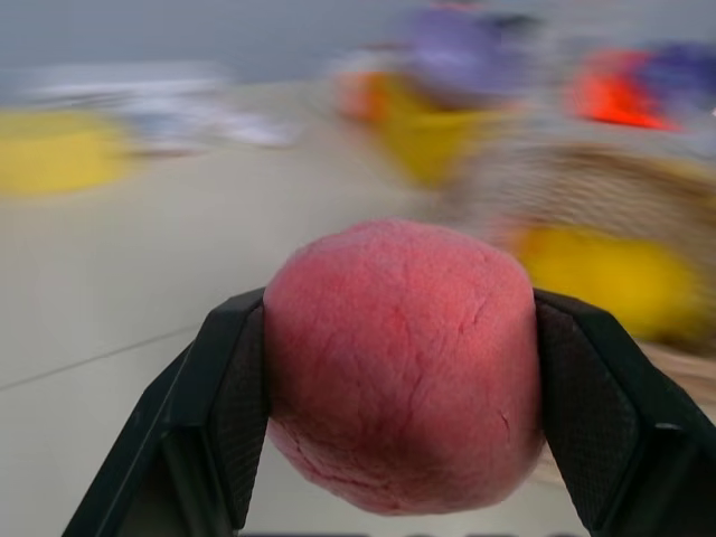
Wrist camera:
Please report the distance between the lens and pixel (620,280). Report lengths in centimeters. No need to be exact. 27cm.
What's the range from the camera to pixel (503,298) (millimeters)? 84mm.
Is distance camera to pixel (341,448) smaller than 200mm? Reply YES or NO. YES.
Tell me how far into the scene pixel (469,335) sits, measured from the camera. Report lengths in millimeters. 77mm.
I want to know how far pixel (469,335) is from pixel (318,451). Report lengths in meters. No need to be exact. 0.04m.
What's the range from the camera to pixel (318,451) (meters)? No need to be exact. 0.08m.
